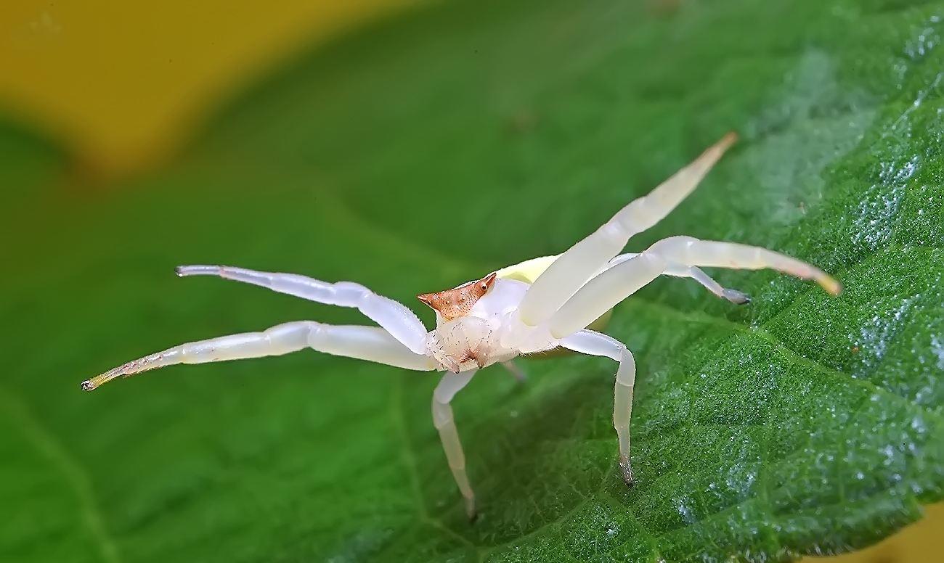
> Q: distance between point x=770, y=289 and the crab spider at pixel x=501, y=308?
7 mm.
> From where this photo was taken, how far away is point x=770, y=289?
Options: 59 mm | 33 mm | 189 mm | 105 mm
33 mm
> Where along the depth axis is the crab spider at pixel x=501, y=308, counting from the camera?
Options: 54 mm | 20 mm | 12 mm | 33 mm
33 mm
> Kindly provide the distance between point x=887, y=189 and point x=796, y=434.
7 mm.
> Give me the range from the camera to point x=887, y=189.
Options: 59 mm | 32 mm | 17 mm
32 mm
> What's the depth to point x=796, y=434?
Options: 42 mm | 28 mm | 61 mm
28 mm
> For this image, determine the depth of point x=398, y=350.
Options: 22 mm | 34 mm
34 mm
